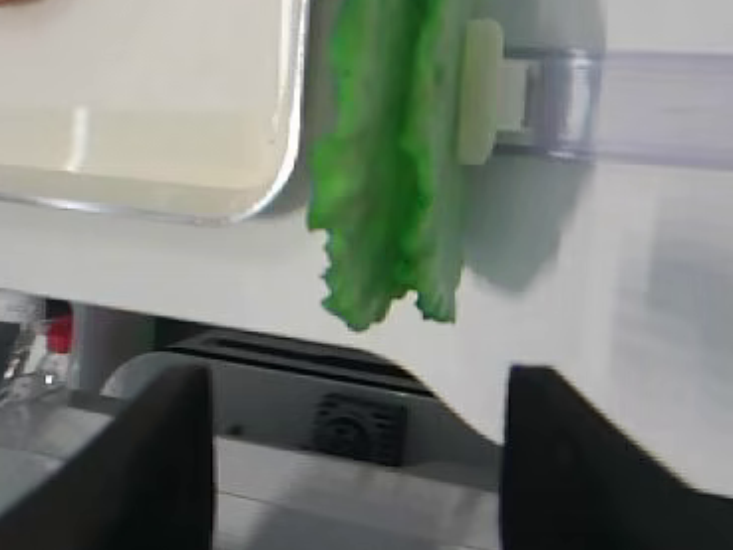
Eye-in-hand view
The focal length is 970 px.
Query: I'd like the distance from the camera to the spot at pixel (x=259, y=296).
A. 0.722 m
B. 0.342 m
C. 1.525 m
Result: B. 0.342 m
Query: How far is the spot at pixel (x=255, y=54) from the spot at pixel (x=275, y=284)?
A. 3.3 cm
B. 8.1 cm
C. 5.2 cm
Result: B. 8.1 cm
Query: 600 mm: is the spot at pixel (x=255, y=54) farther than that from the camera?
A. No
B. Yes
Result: A. No
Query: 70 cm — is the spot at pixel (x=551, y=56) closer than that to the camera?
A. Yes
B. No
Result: A. Yes
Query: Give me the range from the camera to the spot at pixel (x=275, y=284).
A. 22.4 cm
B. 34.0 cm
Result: B. 34.0 cm
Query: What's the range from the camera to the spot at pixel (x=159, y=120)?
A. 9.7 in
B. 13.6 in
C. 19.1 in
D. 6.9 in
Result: B. 13.6 in
